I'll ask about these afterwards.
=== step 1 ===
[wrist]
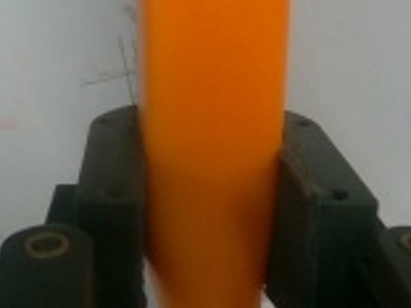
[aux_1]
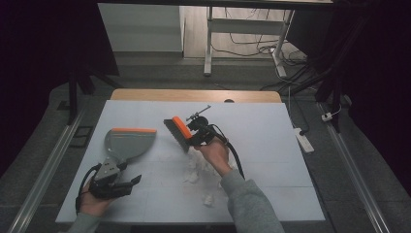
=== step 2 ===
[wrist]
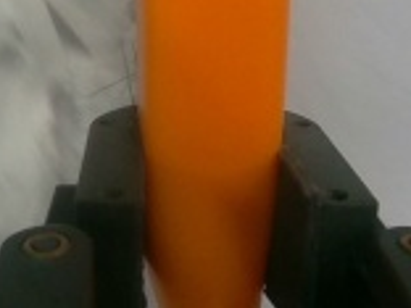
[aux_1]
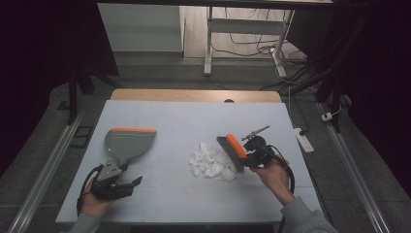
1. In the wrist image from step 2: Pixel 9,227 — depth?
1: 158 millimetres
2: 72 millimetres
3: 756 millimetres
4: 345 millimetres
1
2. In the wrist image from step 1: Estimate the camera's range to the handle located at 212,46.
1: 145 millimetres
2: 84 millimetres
2
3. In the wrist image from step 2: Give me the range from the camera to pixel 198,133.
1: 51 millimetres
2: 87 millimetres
2
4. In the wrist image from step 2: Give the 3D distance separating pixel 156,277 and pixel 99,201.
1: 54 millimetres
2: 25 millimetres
2
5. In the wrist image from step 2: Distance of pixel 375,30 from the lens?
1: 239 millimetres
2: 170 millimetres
2
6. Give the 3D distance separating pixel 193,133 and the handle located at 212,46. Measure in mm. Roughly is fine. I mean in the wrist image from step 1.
13 millimetres
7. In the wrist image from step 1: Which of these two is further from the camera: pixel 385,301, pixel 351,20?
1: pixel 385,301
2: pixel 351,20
2
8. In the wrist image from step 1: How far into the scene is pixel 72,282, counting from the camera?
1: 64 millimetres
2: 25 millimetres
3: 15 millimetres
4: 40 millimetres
1
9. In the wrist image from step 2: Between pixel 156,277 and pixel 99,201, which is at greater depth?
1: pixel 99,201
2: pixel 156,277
2
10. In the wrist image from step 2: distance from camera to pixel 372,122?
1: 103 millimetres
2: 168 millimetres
2
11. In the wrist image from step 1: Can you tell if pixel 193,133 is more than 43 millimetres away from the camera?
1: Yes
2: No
1
